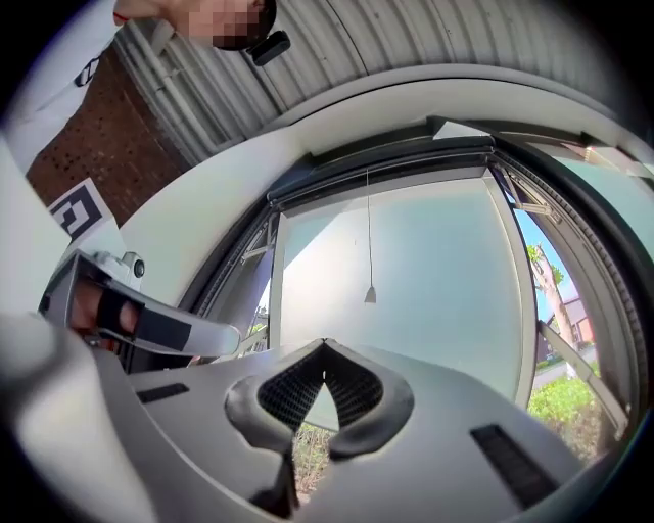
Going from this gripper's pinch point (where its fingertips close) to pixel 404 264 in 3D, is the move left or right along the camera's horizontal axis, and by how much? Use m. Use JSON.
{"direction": "right", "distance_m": 0.220}

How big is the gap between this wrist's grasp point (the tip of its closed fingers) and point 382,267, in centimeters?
35.9

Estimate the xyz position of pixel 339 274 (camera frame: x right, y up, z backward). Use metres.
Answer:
(0.041, -0.033, -0.474)

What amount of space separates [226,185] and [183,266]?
32.2 centimetres

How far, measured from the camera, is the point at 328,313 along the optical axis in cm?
45.4

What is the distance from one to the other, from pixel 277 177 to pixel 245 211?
12.82 inches

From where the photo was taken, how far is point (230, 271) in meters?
0.399

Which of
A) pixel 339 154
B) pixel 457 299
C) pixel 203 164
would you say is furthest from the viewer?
pixel 339 154

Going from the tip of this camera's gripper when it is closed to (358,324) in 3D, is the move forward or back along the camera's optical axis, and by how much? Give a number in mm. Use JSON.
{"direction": "forward", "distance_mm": 301}

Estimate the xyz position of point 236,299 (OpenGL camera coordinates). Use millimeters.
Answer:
(-279, -112, -434)

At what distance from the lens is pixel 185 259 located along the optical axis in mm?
345

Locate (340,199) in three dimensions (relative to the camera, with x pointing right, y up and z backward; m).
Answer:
(0.051, 0.230, -0.527)

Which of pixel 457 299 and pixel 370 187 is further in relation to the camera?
pixel 370 187

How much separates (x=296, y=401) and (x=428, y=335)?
38.3cm

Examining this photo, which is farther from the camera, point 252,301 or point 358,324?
point 252,301

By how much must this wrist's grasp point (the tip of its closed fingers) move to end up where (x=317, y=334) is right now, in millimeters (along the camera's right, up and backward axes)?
(-21, -165, -343)

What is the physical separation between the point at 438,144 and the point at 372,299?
0.497 meters

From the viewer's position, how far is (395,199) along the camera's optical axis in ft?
1.498

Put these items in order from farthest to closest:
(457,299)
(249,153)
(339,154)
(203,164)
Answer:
1. (339,154)
2. (249,153)
3. (203,164)
4. (457,299)

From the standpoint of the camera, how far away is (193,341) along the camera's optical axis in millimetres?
79

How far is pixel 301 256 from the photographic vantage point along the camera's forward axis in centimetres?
55.8

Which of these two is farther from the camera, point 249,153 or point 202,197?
point 249,153

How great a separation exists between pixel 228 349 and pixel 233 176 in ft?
2.075

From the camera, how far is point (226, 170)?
1.521 ft

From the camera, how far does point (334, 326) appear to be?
435 millimetres

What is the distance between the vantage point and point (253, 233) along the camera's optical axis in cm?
48.9

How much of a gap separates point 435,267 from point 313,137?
3.799 ft
